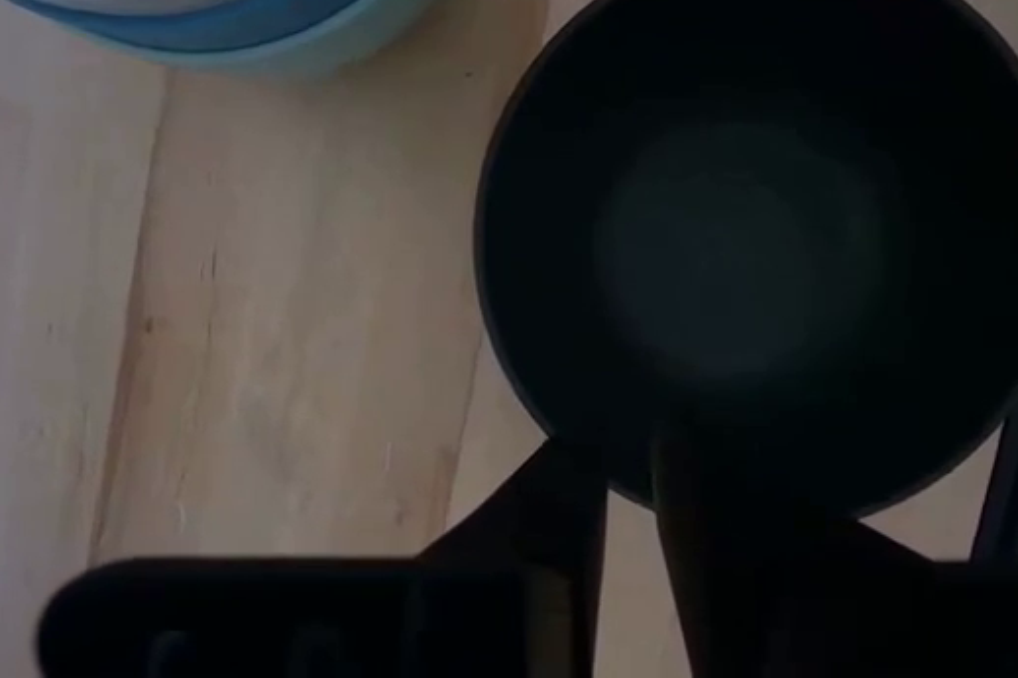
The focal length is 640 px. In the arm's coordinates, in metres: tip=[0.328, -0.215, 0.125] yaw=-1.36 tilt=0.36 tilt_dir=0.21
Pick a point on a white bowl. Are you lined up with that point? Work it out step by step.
White bowl: at (113, 0)
Spot straight below the gripper: (611, 394)
Error right in the image ≈ -0.113 m
Error up in the image ≈ 0.093 m
Image right, in the arm's axes = (cos(yaw), sin(yaw)) = (cos(-1.36), sin(-1.36)) = (0.209, -0.978)
Image up, in the arm's axes = (-sin(yaw), cos(yaw)) = (0.978, 0.209)
Move = error right * image right + error up * image up = -0.113 * (0.209, -0.978) + 0.093 * (0.978, 0.209) = (0.067, 0.130) m
Target = tip + move = (0.328, -0.215) + (0.067, 0.130) = (0.395, -0.085) m
Distance to move = sqrt(0.067^2 + 0.130^2) = 0.146 m
Lined up (within 0.02 m)? 0.146 >= 0.02, so no
